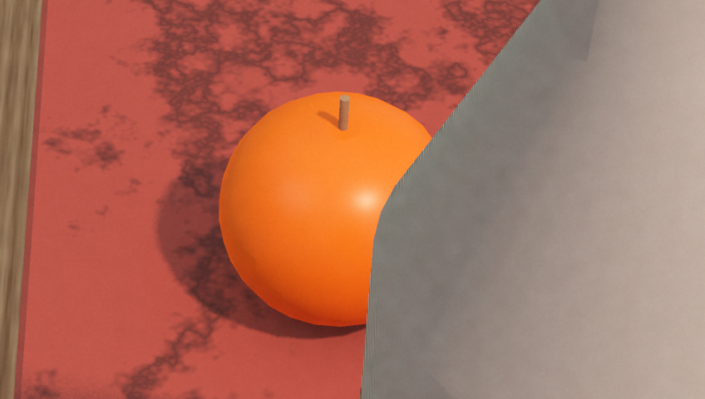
Of the two, point (536, 30) and point (305, 89), the one nearest the camera is point (536, 30).
From the lens, point (70, 31) is about 65.7 centimeters away.
Between point (627, 32) and point (349, 164), the object deeper in the scene is point (349, 164).
Point (633, 12) has a depth from the camera of 28.0 centimeters.
In this image, the depth of point (644, 283) is roughly 29.6 centimeters.
The distance from point (644, 283) to point (70, 31) is 38.8 centimeters.
The vector from point (633, 12) to point (305, 89) has a length of 36.7 centimeters.
